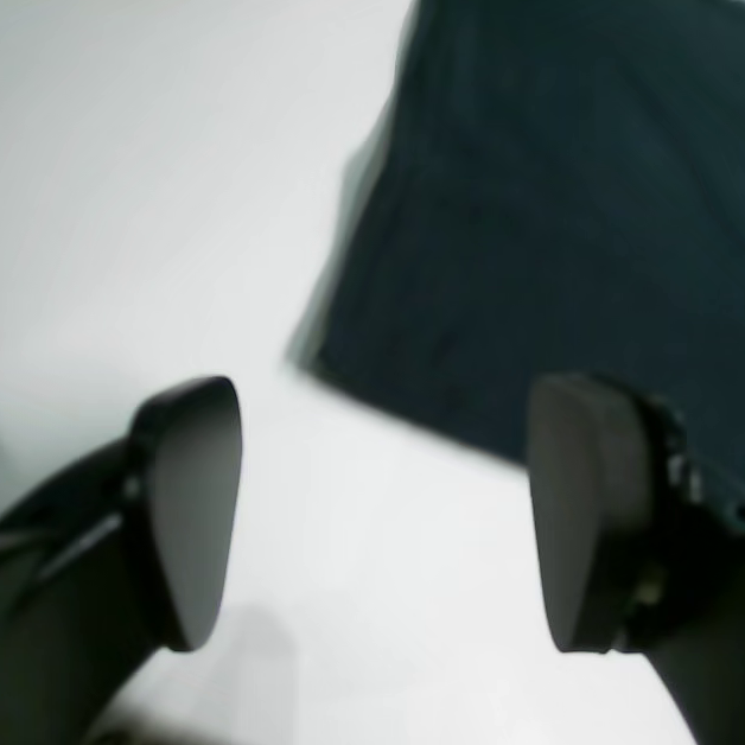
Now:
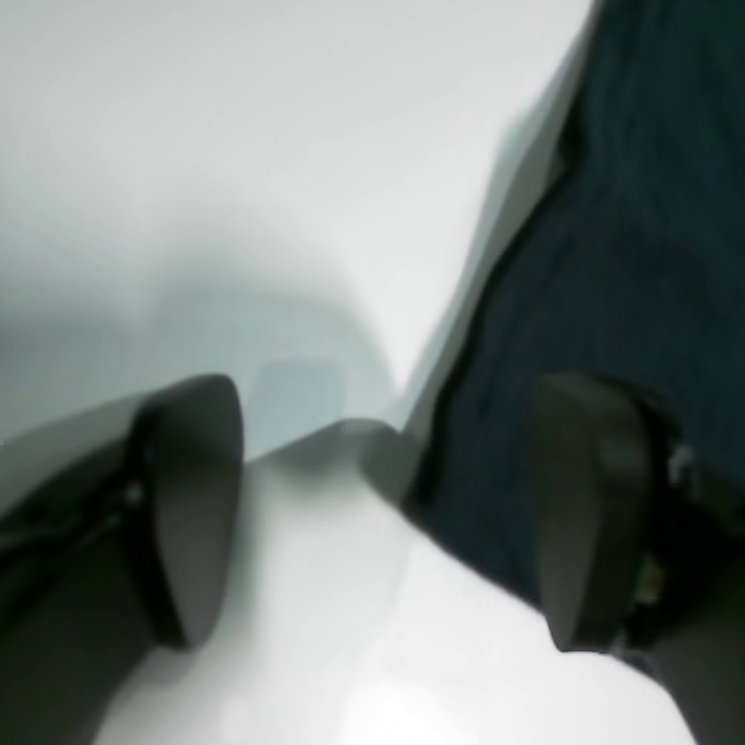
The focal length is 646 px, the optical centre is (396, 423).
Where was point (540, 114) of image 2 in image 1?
[363, 142]
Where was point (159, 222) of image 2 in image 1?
[123, 238]
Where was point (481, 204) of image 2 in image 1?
[331, 198]
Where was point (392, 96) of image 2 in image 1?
[257, 152]
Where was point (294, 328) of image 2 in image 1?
[217, 280]
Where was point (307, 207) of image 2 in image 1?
[213, 217]
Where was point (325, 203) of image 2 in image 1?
[224, 213]
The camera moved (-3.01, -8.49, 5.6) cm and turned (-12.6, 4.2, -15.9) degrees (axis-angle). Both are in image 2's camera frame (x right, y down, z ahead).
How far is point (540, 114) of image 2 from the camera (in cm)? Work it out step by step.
In image 1: (363, 142)
Lens distortion: small
With the camera's turn undone = (363, 142) rotated by (12.6, -4.2, 15.9) degrees = (419, -52)
Shift in y = -52 - 114 = -166 px
Pixels from centre = -52 - 423 = -475 px
Depth = (focal length * move down - pixels from centre * move ahead) / shift = (646 * (-8.49) - (-475) * 5.6) / (-166) = (-5484.54 - (-2660)) / (-166) = -2824.54 / (-166) = 17.0 cm
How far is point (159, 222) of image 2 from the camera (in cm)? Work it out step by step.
In image 1: (123, 238)
Lens distortion: small
With the camera's turn undone = (123, 238) rotated by (12.6, -4.2, 15.9) degrees = (124, -26)
Shift in y = -26 - 222 = -248 px
Pixels from centre = -26 - 423 = -449 px
Depth = (focal length * move down - pixels from centre * move ahead) / shift = (646 * (-8.49) - (-449) * 5.6) / (-248) = (-5484.54 - (-2514.4)) / (-248) = -2970.14 / (-248) = 12.0 cm
